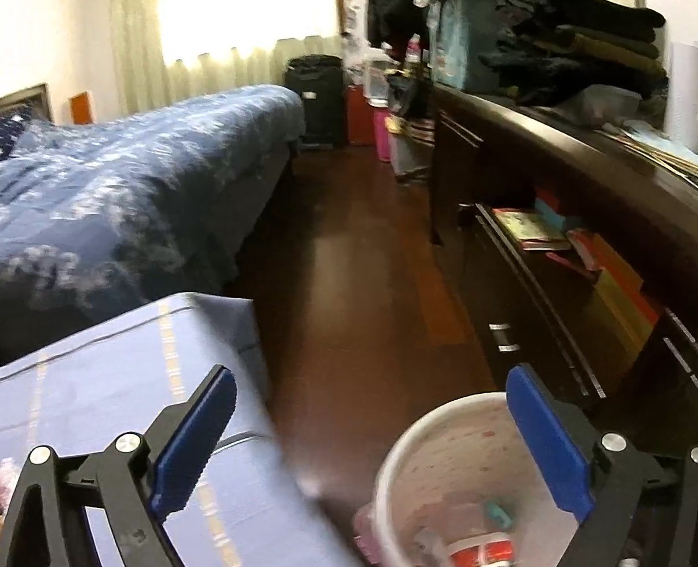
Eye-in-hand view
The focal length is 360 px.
Input: Please tell me the depth of the surface at x=186, y=325 as seen from the camera.
Output: About 12.1 inches.
Input: As seen in the photo, which lies farther from the camera: the blue cloth located at x=103, y=392 or the blue bed located at x=103, y=183?
Output: The blue bed.
Input: i need the depth for the long dark dresser located at x=635, y=288
Output: About 14.2 inches.
Input: What depth does the camera see the surface at x=618, y=209 at?
Output: About 12.1 inches.
Input: The blue bed located at x=103, y=183 from the long dark dresser located at x=635, y=288, distance?
Output: About 31.9 inches.
